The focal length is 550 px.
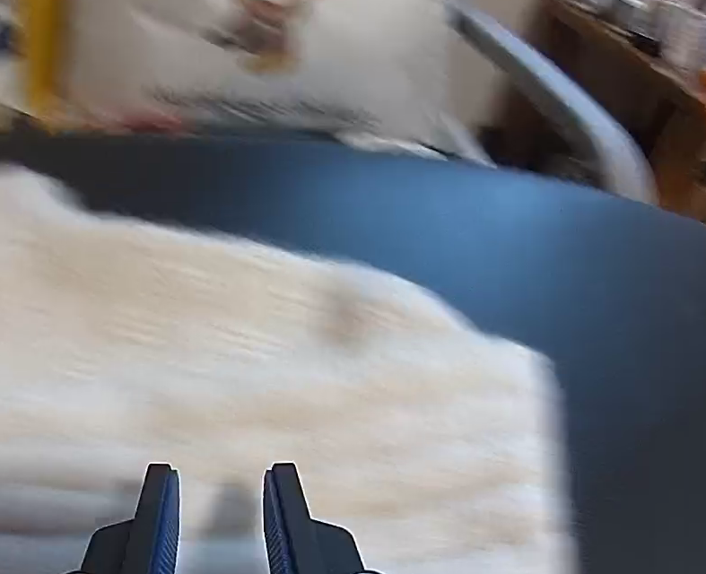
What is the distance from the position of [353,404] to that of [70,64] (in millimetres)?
622

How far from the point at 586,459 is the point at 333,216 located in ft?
0.533

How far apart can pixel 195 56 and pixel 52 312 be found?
1.690 feet

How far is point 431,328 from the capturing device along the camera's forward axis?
200 millimetres

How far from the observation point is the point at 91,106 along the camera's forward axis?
0.600m

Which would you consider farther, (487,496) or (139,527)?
(487,496)

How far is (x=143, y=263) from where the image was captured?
0.608 feet

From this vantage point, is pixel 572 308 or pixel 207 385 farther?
pixel 572 308

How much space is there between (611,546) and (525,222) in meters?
0.191

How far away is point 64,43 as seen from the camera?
22.71 inches

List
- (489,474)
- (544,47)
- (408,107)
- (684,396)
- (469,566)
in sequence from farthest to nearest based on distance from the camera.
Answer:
(544,47) → (408,107) → (684,396) → (489,474) → (469,566)

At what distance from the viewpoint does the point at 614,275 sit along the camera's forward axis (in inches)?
12.25

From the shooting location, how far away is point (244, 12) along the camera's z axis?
1.910 ft

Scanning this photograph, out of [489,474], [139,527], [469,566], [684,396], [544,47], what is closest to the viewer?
[139,527]

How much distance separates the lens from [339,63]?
644 mm

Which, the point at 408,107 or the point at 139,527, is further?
the point at 408,107

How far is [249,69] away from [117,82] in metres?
0.160

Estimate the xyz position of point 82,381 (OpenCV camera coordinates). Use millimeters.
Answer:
(-81, 28, 151)

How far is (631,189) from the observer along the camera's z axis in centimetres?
49.2

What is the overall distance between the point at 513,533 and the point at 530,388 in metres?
0.057

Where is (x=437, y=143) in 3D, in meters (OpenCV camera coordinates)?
(0.125, -0.202, 0.759)

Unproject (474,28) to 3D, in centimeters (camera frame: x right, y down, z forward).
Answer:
(18.7, -35.9, 70.6)

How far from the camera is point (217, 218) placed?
0.249 m
